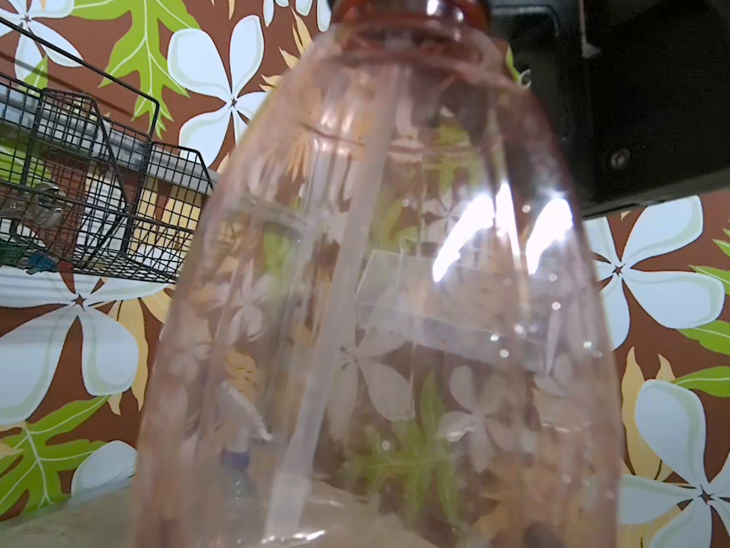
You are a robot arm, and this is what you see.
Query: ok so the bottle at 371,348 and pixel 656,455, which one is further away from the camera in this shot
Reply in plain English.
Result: Of the bottle at 371,348 and pixel 656,455, the more distant from the viewpoint is pixel 656,455.
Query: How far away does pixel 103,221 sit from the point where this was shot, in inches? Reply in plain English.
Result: From where the picture was taken, pixel 103,221 is about 18.8 inches away.
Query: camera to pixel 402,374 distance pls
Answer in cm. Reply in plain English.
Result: Pixel 402,374 sits 6.5 centimeters from the camera.
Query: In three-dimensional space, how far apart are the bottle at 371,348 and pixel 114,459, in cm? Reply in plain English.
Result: Between the bottle at 371,348 and pixel 114,459, the distance is 66.4 centimeters.
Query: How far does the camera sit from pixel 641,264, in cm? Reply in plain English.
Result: The distance between the lens and pixel 641,264 is 60.7 centimeters.
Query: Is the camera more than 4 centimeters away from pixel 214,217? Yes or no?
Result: yes
